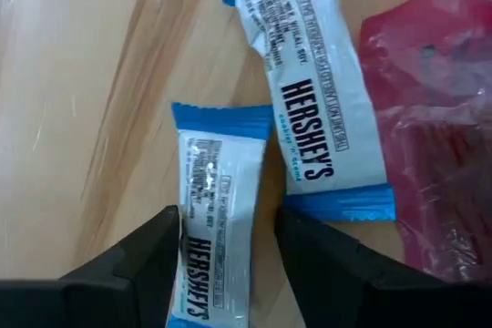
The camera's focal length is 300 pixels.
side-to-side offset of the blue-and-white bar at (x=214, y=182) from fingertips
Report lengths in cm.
0.7 cm left
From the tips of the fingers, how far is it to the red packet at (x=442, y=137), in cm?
approximately 7.1 cm
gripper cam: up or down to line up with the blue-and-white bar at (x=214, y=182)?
up
